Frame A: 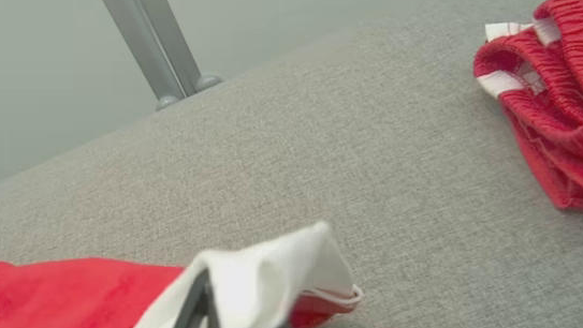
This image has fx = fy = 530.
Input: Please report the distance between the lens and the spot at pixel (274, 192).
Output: 11.6 inches
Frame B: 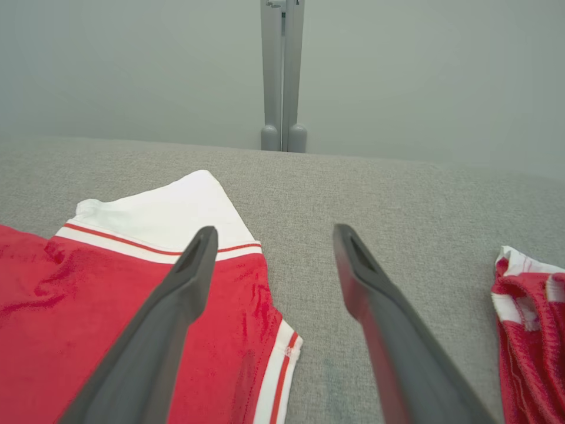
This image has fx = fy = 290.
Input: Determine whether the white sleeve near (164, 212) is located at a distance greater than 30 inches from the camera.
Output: No
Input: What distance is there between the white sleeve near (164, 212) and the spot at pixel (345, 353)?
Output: 7.5 inches
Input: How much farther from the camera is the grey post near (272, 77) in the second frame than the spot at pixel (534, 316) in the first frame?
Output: 13.5 inches
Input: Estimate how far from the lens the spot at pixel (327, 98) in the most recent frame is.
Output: 22.2 inches
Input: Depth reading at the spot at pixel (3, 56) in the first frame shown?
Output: 24.8 inches
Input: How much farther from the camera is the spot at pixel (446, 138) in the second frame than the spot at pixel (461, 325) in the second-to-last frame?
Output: 14.7 inches
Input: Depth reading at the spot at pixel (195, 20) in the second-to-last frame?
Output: 27.4 inches
